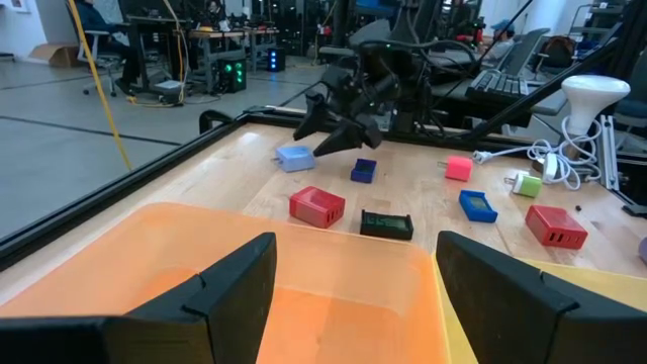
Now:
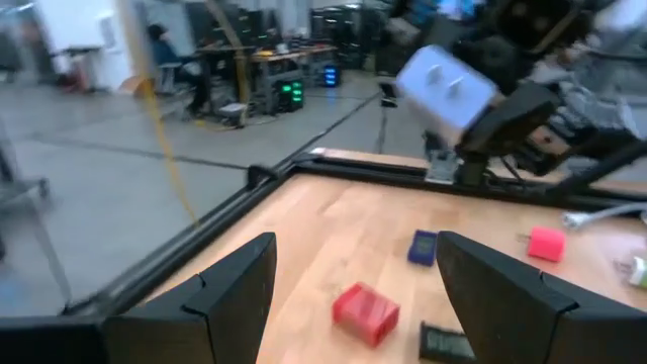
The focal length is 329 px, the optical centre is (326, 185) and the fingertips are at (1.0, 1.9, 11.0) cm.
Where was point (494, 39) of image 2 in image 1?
out of view
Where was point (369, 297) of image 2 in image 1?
[319, 193]
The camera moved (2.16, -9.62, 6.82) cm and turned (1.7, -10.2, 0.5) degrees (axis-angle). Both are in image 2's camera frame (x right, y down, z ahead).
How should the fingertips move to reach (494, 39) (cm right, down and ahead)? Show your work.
Same point in image 1: out of view, so can't triangulate
Estimated depth ≈ 24.8 cm
Right of the camera ≈ 12.9 cm
Down from the camera ≈ -11.1 cm
From the fingertips = (right, down, depth) - fingertips = (12.9, -11.1, 24.8) - (1.0, 1.9, 11.0) = (11.9, -13.0, 13.8) cm
Between the fingers? no
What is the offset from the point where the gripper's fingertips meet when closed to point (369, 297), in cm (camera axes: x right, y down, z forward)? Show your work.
Same point in image 1: (319, 193)
Lens distortion: small
Without the rotation = (319, 193) rotated by (-1.7, 10.2, -0.5) degrees = (378, 203)
Disparity in y = 203 - 297 = -94 px
Pixels from centre = 203 - 185 = 18 px
Depth = (focal length · move down - pixels from centre · move ahead) / disparity = (329 · (-9.62) - 18 · 6.82) / (-94) = (-3164.98 - 122.76) / (-94) = -3287.74 / (-94) = 35.0 cm
Right of the camera = (x - centre x) · depth / focal length = (369 - 326) · 35.0 / 329 = 4.6 cm
Down from the camera = (y - centre y) · depth / focal length = (297 - 185) · 35.0 / 329 = 11.9 cm
From the fingertips = (right, down, depth) - fingertips = (4.6, 11.9, 35.0) - (1.0, 1.9, 11.0) = (3.6, 10.0, 24.0) cm
Between the fingers? no
